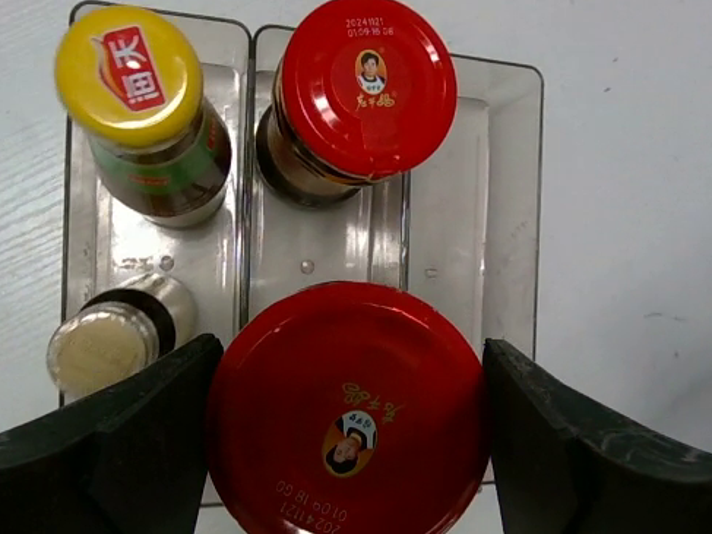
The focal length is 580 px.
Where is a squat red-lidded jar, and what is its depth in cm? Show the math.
Location: (363, 110)
Endpoints: (276, 77), (445, 134)
Size in the image = √((445 - 276)² + (134 - 77)²) = 178 px
Physical size ≈ 6.5 cm
Depth = focal length × physical size / size in the image = 580 × 6.5 / 178 = 21.2 cm
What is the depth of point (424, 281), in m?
0.360
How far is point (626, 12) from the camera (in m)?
0.394
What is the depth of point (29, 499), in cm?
6.4
